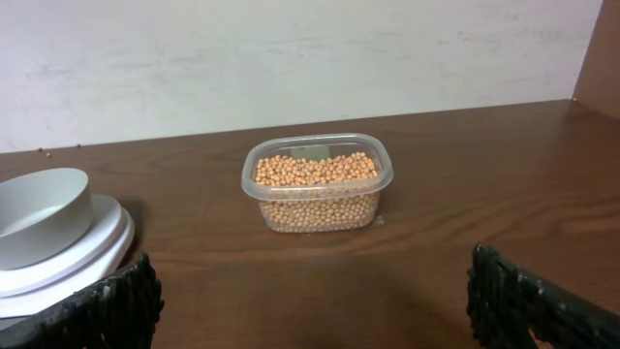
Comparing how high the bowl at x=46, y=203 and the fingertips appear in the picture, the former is higher.
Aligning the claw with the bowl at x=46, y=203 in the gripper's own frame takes 0.295 m left and 0.105 m down.
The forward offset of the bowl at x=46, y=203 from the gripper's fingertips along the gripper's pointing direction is 0.231 m.
